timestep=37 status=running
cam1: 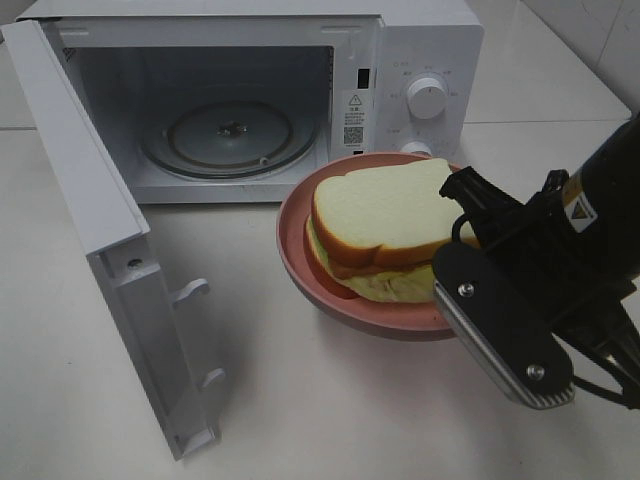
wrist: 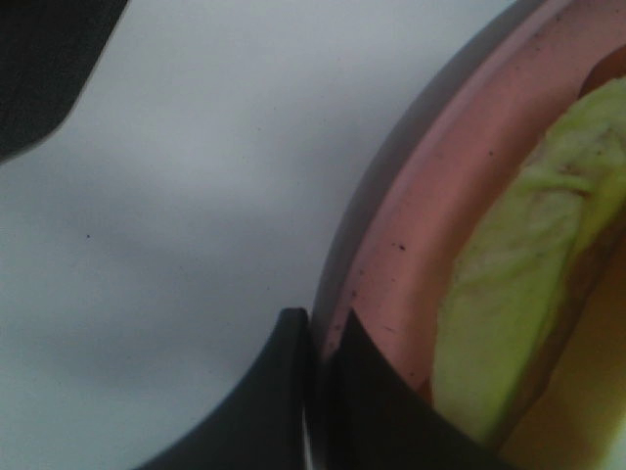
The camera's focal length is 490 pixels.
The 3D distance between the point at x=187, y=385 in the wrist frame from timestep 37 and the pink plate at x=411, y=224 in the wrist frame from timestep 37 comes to 19.0 cm.
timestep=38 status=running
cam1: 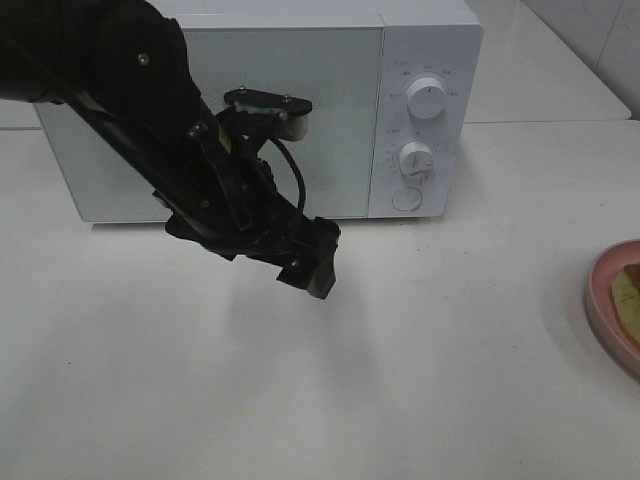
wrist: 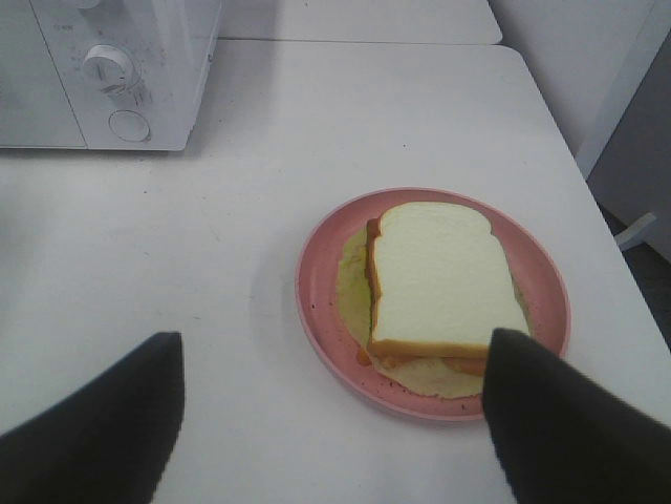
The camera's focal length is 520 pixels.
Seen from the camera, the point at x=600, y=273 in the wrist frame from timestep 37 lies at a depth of 12.8 cm.
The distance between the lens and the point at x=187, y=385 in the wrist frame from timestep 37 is 26.1 cm.
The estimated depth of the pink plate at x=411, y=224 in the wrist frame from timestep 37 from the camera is 12.0 cm.
